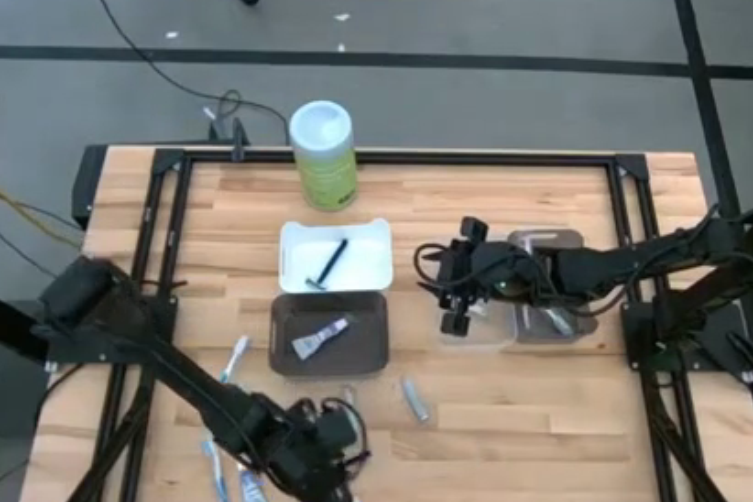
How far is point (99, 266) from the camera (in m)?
0.681
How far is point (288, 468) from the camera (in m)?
0.703
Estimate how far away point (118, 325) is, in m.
0.643
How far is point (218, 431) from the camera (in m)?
0.696
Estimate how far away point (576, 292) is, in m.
0.775
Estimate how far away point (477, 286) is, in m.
0.848
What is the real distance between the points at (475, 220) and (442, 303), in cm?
13.5
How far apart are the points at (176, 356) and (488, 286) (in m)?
0.431
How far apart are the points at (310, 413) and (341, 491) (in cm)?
12.9
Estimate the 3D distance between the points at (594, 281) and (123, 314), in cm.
57.5
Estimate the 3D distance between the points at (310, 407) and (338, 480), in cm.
12.2
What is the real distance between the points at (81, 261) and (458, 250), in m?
0.515
